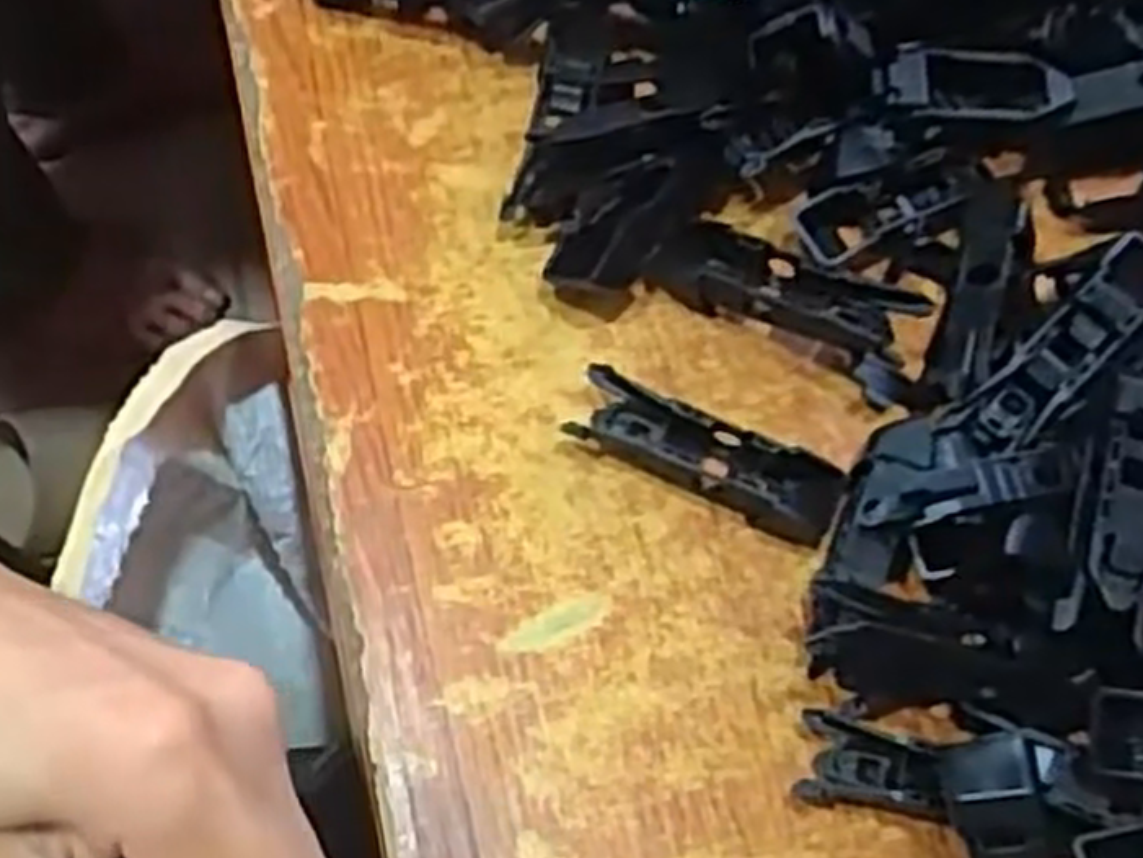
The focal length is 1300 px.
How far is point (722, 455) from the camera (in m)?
0.318
